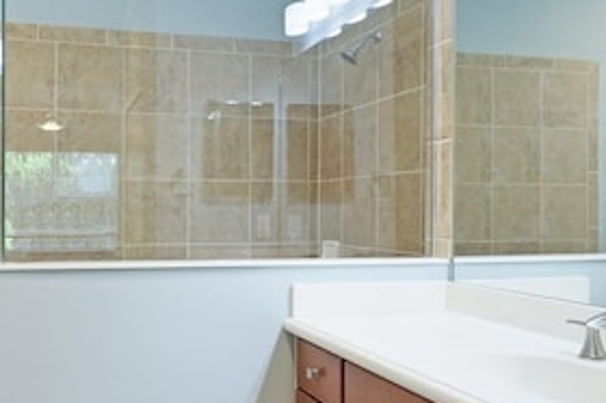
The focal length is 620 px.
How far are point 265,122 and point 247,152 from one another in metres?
0.16

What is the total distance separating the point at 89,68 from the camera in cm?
254

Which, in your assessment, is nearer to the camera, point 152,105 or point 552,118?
point 552,118

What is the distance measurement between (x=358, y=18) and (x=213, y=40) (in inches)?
24.5

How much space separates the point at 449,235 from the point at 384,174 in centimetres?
47

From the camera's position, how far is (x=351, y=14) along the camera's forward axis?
8.51ft

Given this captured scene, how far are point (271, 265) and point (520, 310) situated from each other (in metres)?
0.68

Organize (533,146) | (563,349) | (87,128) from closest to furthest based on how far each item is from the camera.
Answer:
(563,349), (533,146), (87,128)

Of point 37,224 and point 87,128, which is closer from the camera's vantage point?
point 37,224

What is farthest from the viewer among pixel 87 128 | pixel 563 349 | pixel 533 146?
pixel 87 128

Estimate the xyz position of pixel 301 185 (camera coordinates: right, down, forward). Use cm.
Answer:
(-2, -7, 287)

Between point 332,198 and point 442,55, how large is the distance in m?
0.83

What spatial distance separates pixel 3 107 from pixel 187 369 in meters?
1.08

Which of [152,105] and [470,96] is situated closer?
[470,96]

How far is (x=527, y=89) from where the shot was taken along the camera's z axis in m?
1.94

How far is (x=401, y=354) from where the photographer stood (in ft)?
4.83

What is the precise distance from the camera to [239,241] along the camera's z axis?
260cm

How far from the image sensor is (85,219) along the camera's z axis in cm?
235

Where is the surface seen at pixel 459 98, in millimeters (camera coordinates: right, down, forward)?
(473, -323, 2104)

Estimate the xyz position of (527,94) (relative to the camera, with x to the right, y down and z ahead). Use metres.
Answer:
(0.62, -0.30, 1.94)

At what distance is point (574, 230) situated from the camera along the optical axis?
1.82m

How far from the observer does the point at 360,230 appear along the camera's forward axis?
261 cm

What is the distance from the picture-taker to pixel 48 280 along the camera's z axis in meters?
1.60
